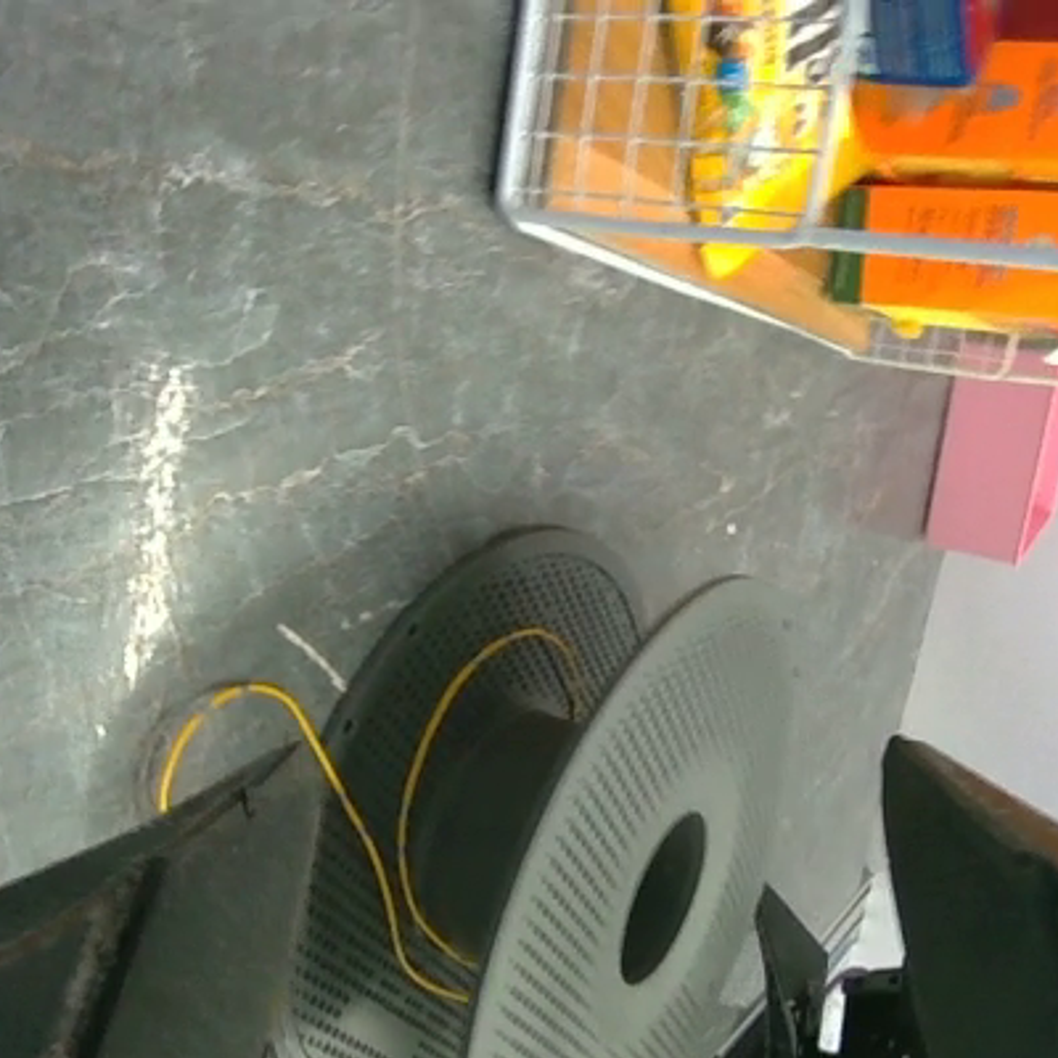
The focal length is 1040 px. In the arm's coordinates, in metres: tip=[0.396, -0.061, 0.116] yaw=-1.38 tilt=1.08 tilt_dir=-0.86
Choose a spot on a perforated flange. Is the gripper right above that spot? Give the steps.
Perforated flange: at (368, 1046)
Going straight down, the gripper lands at: (134, 627)
Gap right in the image ≈ 0.054 m
Gap up in the image ≈ -0.159 m
Image right, in the arm's axes = (cos(yaw), sin(yaw)) = (cos(-1.38), sin(-1.38)) = (0.190, -0.982)
Image up, in the arm's axes = (-sin(yaw), cos(yaw)) = (0.982, 0.190)
Move = gap right × image right + gap up × image up = 0.054 × (0.190, -0.982) + (-0.159) × (0.982, 0.190) = (-0.146, -0.083) m
Target = tip + move = (0.396, -0.061) + (-0.146, -0.083) = (0.250, -0.144) m
Length of the move = √((-0.146)² + (-0.083)²) = 0.168 m
Lined up (within 0.02 m)? 0.168 ≥ 0.02, so no
